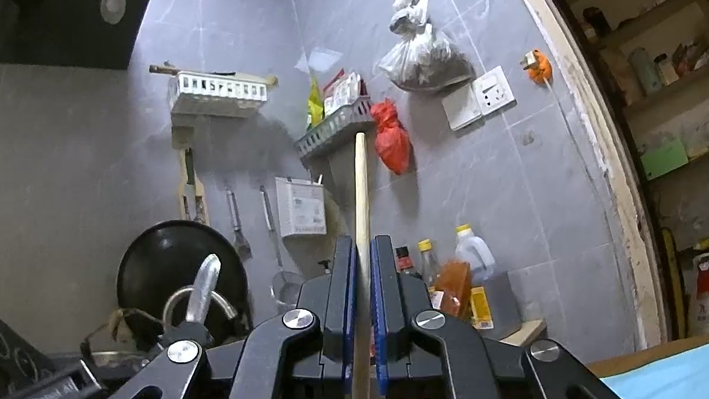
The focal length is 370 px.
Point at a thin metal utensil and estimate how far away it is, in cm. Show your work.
Location: (241, 244)
Edge pixels: (226, 192), (245, 258)
Span in the image = √((245 − 226)² + (258 − 192)²) = 69 px
True span ≈ 17.4 cm
Depth = focal length × true span / span in the image = 370 × 17.4 / 69 = 93.3 cm
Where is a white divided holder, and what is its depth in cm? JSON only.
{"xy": [191, 92], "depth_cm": 81.9}
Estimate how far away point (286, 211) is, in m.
0.942
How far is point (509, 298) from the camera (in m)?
0.663
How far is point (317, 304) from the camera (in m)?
0.088
